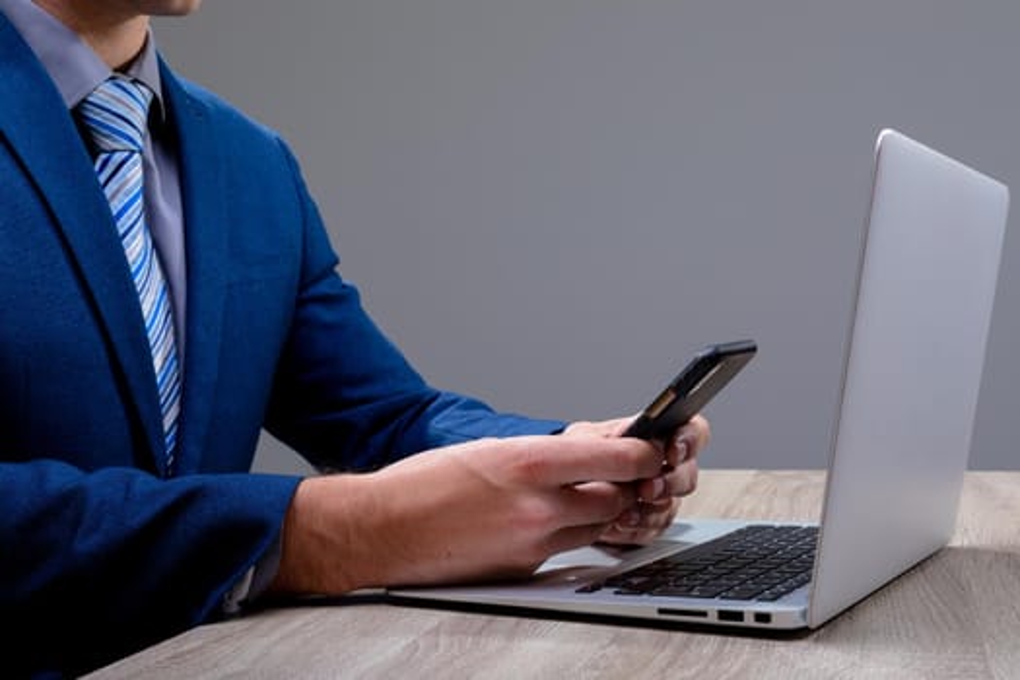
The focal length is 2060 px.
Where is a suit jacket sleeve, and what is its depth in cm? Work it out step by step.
Pixel: (362, 379)
Edge pixels: (284, 150), (428, 445)
Span in pixels = sqrt((428 - 284)^2 + (445 - 150)^2) = 328 px
Actual span: about 23.3 cm
Depth = focal length * actual span / span in pixels = 2060 * 23.3 / 328 = 146.3 cm
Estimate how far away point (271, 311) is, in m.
1.37
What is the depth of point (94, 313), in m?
1.20
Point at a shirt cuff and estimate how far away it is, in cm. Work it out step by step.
Pixel: (255, 579)
Edge pixels: (226, 612), (282, 535)
Span in pixels = sqrt((282 - 226)^2 + (612 - 535)^2) = 95 px
Actual span: about 4.9 cm
Depth = focal length * actual span / span in pixels = 2060 * 4.9 / 95 = 106.3 cm
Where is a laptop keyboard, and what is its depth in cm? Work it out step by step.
Pixel: (727, 568)
Edge pixels: (579, 591), (813, 552)
Span in pixels = sqrt((813 - 579)^2 + (591 - 552)^2) = 237 px
Actual span: about 12.2 cm
Depth = focal length * actual span / span in pixels = 2060 * 12.2 / 237 = 106.0 cm
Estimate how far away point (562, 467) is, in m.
1.02
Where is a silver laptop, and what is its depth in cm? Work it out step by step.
Pixel: (869, 434)
Edge pixels: (671, 620), (1003, 189)
Span in pixels = sqrt((1003 - 671)^2 + (620 - 189)^2) = 544 px
Actual span: about 27.1 cm
Depth = focal length * actual span / span in pixels = 2060 * 27.1 / 544 = 102.6 cm
